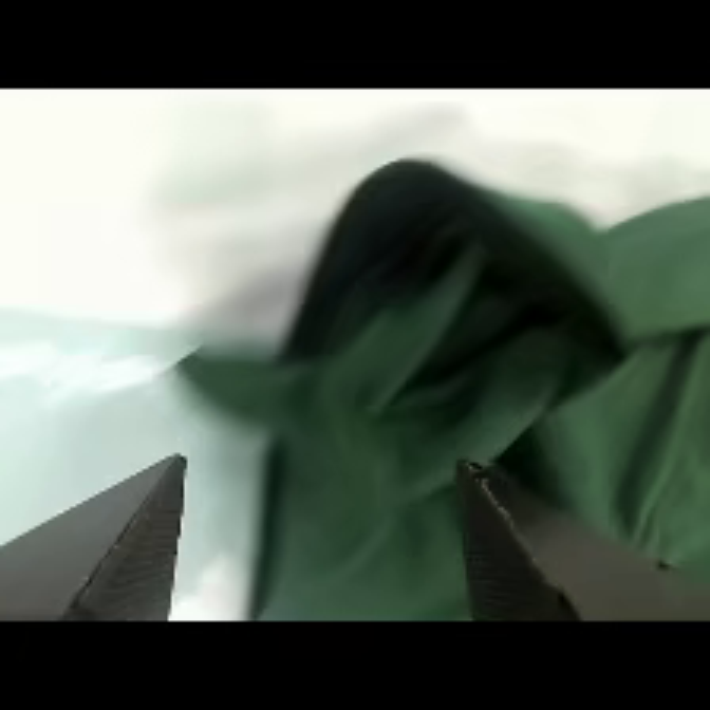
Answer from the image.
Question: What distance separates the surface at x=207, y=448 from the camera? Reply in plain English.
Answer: The range from the camera to the surface at x=207, y=448 is 0.267 meters.

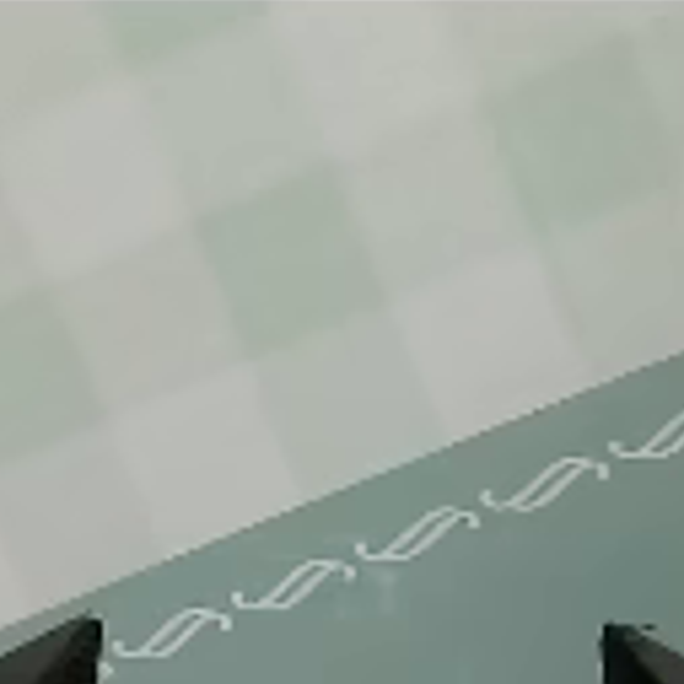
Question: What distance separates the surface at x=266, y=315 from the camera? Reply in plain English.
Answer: The range from the camera to the surface at x=266, y=315 is 0.328 meters.

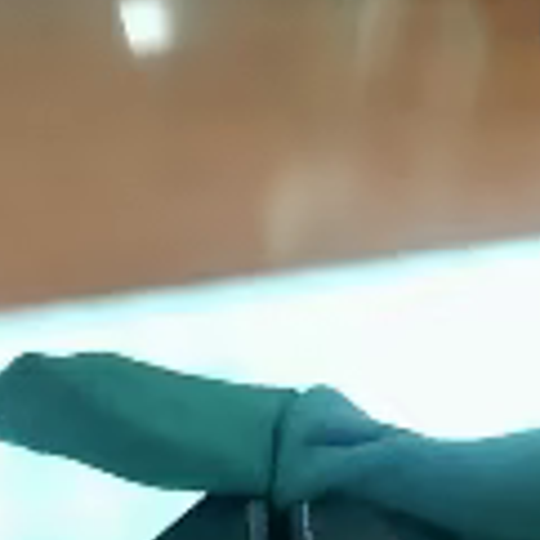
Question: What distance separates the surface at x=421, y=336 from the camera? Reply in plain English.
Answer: The range from the camera to the surface at x=421, y=336 is 0.893 meters.

